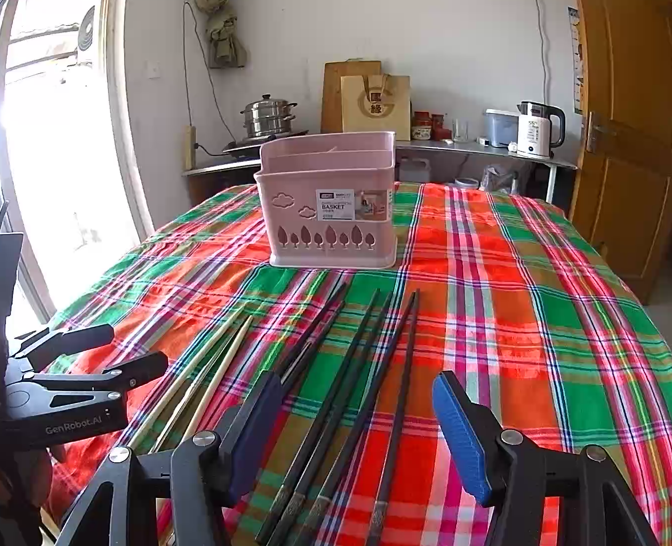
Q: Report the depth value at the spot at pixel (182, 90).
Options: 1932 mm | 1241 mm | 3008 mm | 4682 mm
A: 1241 mm
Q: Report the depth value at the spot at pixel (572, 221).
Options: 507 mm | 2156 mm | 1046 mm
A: 1046 mm
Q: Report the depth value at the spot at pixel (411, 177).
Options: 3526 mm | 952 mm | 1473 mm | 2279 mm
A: 1473 mm
